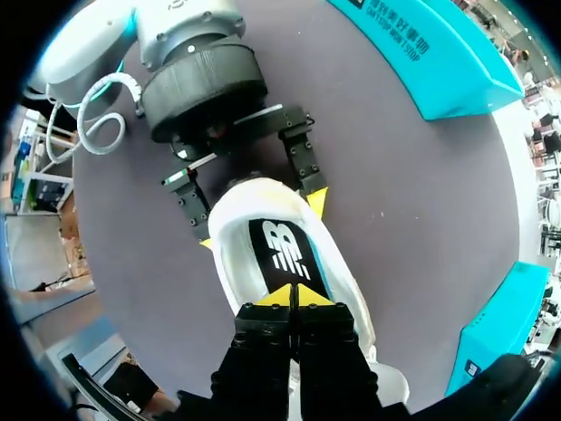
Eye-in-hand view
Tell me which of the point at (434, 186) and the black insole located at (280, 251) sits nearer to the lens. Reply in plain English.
When the point at (434, 186) and the black insole located at (280, 251) are compared by distance to the camera, the closer is the black insole located at (280, 251).

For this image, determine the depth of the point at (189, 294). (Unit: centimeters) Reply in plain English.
From where the picture was taken, the point at (189, 294) is about 20.5 centimeters away.

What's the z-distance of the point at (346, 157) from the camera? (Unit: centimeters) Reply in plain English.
Looking through the camera, the point at (346, 157) is about 20.3 centimeters away.

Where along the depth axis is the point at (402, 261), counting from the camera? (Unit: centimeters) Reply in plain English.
Measured from the camera, the point at (402, 261) is 19.9 centimeters away.

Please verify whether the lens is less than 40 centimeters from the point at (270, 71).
yes

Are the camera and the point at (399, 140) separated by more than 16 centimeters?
yes

